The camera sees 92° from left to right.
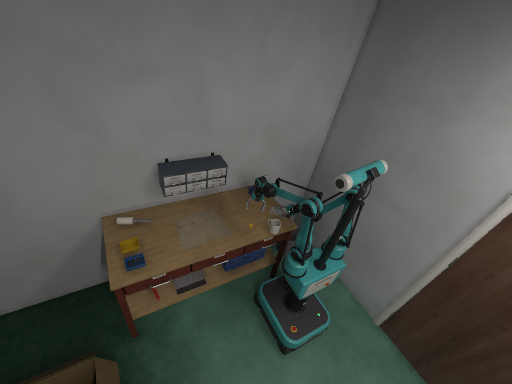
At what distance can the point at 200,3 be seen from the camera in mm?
1252

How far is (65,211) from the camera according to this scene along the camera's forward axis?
5.272 feet

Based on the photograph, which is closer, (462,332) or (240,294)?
(462,332)

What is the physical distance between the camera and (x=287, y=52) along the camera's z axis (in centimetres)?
165.2

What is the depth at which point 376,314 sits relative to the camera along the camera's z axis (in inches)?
90.89

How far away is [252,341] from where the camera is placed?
2.04m

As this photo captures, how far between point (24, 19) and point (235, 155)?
4.370ft

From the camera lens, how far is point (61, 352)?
1.77 metres

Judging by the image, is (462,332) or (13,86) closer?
(13,86)

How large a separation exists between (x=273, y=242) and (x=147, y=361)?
50.41 inches

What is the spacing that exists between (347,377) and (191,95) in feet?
7.87

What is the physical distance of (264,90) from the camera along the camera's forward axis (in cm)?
175.2

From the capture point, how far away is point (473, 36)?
134.5 centimetres

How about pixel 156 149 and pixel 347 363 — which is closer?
pixel 156 149

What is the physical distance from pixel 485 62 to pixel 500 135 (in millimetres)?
402

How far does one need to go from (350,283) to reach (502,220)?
1435 mm

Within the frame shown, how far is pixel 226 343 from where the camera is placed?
6.538 ft

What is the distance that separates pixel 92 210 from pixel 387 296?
246.6 centimetres

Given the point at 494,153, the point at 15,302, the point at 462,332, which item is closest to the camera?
the point at 494,153

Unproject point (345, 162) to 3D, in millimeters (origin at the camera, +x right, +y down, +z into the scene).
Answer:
(828, -273, 2271)

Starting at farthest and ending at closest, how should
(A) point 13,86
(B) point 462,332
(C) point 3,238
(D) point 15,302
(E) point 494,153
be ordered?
(D) point 15,302
(B) point 462,332
(C) point 3,238
(E) point 494,153
(A) point 13,86

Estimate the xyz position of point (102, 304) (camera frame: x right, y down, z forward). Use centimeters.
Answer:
(-128.8, 94.4, 206.0)

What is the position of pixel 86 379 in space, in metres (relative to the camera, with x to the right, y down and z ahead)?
(-1.080, 1.195, 1.565)
